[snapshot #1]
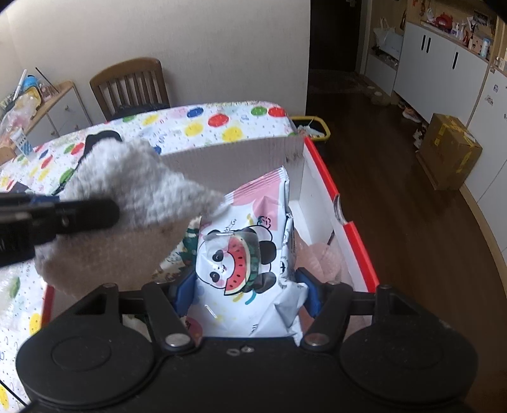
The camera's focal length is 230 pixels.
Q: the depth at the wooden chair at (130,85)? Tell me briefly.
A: About 38.9 inches.
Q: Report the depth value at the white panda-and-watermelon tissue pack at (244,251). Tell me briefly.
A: Looks like 5.1 inches.
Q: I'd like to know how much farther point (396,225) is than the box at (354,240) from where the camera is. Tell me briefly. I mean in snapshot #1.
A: Around 37.2 inches deeper.
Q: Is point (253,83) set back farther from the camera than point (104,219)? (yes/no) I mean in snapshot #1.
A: yes
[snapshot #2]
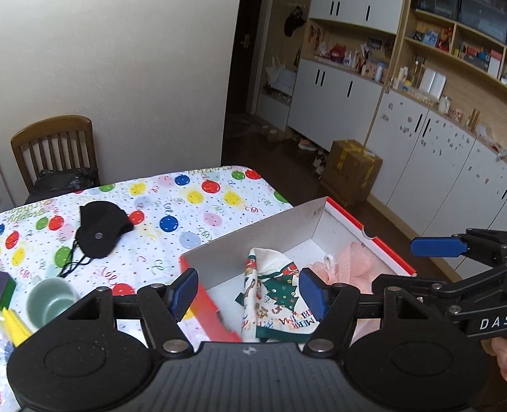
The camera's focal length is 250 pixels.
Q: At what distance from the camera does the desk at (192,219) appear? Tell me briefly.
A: That's 19.1 inches.
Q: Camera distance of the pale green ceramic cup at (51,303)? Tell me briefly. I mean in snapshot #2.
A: Close to 9.8 inches.
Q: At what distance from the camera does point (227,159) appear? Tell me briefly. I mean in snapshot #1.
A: 9.8 inches.
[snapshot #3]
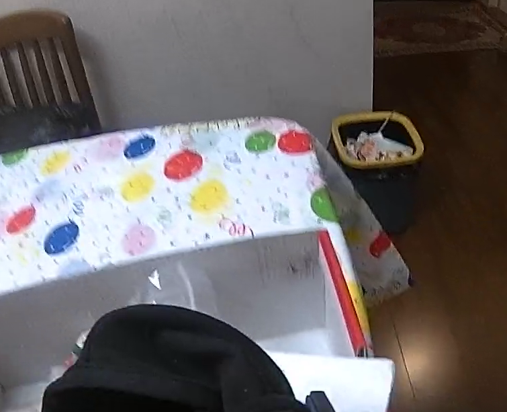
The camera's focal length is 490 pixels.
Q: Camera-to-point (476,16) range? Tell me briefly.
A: Looks like 99.5 inches.
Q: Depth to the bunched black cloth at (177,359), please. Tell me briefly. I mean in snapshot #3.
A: Roughly 5.4 inches.
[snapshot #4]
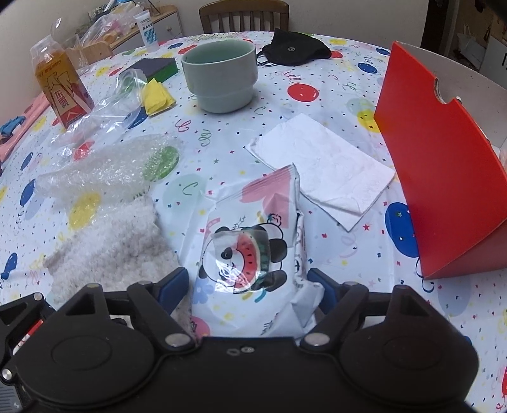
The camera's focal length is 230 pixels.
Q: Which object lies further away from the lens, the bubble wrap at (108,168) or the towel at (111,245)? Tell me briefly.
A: The bubble wrap.
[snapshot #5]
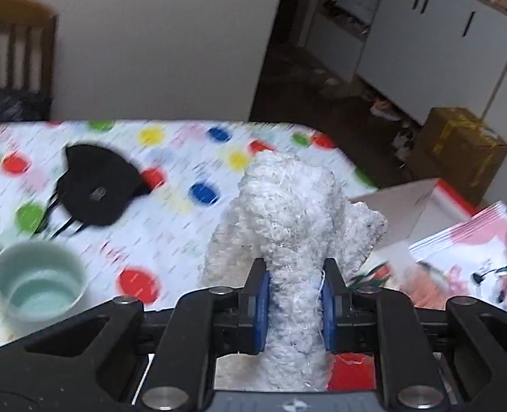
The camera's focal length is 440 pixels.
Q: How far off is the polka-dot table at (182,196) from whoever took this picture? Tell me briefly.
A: I'd estimate 21.9 inches.
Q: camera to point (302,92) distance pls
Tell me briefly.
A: The depth is 106.5 inches.
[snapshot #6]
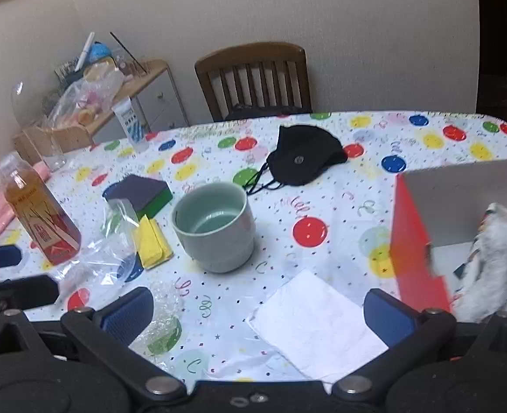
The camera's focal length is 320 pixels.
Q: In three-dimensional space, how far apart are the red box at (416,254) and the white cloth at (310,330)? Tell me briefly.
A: Looks like 4.7 inches.
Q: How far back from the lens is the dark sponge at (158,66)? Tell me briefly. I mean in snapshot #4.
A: About 12.7 inches from the camera.
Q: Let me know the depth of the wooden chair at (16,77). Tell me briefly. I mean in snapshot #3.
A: Close to 47.5 inches.
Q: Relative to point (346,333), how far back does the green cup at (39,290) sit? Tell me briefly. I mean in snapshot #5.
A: 10.7 inches farther.
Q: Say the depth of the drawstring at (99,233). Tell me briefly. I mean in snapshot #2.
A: It's about 15.2 inches away.
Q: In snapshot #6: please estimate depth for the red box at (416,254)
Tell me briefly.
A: Approximately 8.9 inches.
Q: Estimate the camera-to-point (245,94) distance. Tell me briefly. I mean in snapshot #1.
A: About 44.7 inches from the camera.
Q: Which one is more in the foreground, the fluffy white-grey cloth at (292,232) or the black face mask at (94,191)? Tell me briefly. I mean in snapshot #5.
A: It's the fluffy white-grey cloth.
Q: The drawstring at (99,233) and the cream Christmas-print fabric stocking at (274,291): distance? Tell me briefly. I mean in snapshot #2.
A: About 12.8 inches apart.
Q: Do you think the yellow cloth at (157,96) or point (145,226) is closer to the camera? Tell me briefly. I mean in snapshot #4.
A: It's point (145,226).
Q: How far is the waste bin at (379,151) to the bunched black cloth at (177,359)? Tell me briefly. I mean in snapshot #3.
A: Close to 49.4 inches.
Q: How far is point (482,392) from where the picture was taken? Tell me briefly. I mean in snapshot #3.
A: Looks like 39.9 inches.
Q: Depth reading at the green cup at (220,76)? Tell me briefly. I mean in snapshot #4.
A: Looks like 8.4 inches.
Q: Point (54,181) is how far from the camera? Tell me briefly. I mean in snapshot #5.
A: 20.4 inches from the camera.
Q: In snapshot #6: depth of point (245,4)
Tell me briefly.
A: About 41.0 inches.
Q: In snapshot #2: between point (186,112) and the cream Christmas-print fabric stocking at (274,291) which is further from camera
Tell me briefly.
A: Point (186,112) sits farther back.
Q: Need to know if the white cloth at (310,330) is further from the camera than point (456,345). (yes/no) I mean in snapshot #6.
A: yes
